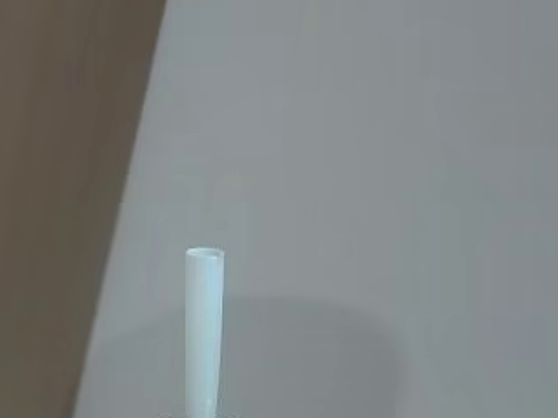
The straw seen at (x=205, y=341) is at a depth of 16.0cm.
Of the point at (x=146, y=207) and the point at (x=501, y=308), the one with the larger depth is the point at (x=146, y=207).
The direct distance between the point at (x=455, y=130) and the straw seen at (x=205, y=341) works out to 48.8cm.
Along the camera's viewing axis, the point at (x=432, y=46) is 61.9cm out.
